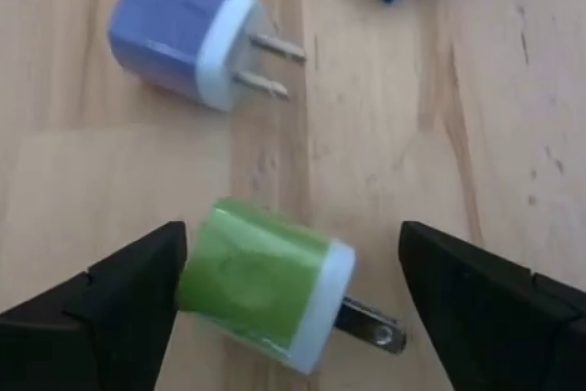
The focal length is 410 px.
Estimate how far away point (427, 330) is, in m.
0.091
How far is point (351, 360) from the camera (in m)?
0.105
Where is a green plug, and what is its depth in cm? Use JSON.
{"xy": [270, 281], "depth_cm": 8.2}
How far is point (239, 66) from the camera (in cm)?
11.2
